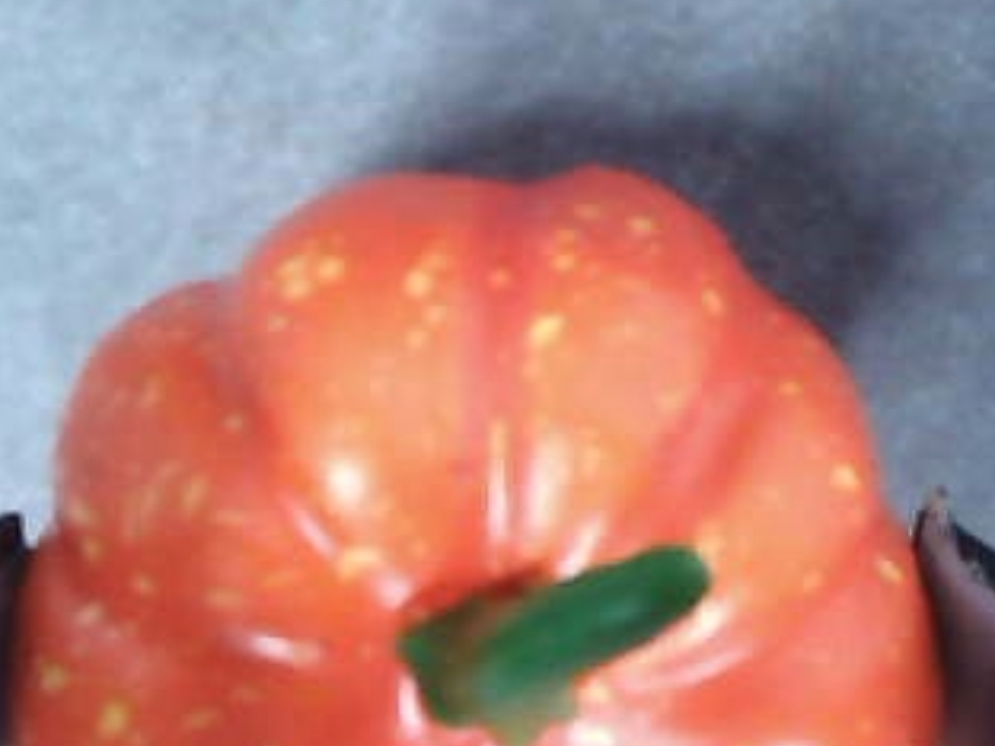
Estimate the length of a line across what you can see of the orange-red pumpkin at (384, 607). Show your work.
Real size ≈ 6.6 cm
Edges: (20, 607), (923, 607)
Size in the image = 923 − 20 = 903 px
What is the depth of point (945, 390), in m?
0.156
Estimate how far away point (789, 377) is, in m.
0.108
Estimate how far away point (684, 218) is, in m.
0.117
